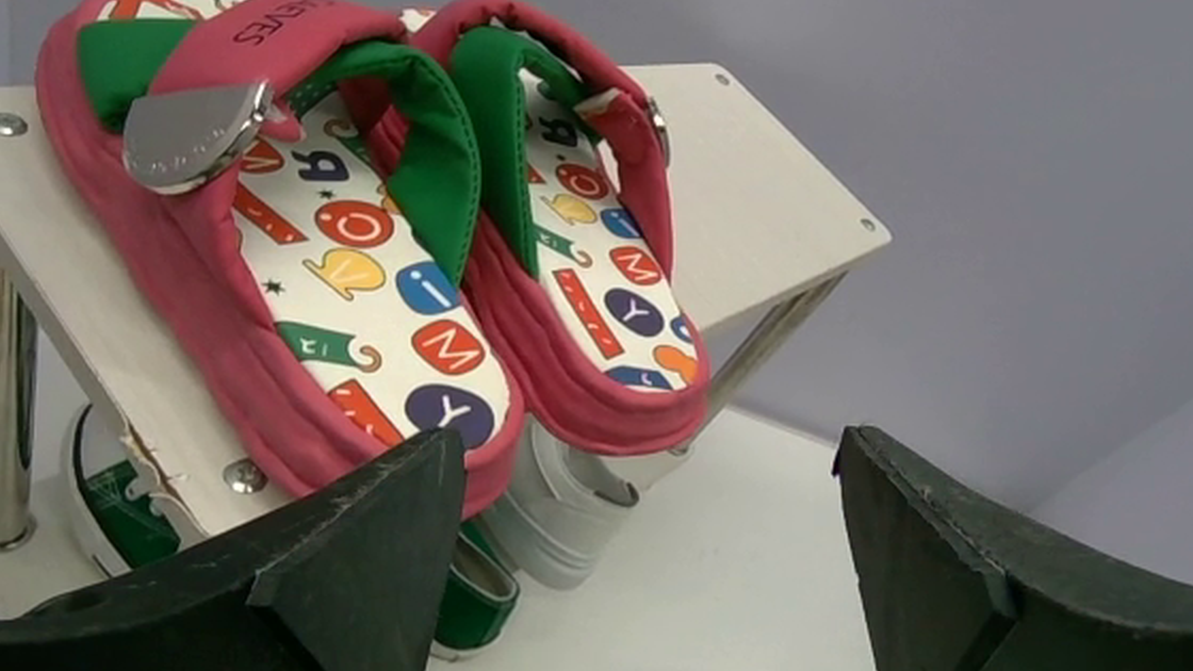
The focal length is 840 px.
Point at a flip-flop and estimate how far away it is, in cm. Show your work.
Position in the image: (329, 333)
Edge pixels: (170, 324), (472, 131)
Span in the image = sqrt((472 - 170)**2 + (324 - 131)**2) = 358 px
Real span ~ 11.2 cm
Depth = focal length * real span / span in the image = 840 * 11.2 / 358 = 26.3 cm
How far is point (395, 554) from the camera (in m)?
0.114
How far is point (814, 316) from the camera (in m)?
0.855
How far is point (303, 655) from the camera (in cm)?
8.7
